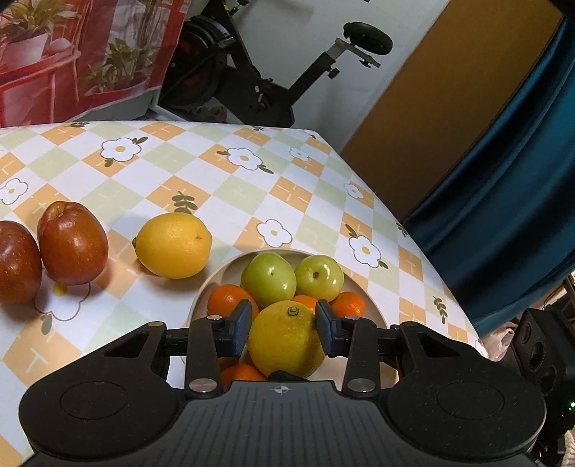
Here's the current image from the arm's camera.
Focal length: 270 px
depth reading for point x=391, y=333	0.098 m
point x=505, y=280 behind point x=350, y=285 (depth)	0.192 m
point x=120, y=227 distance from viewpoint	0.226 m
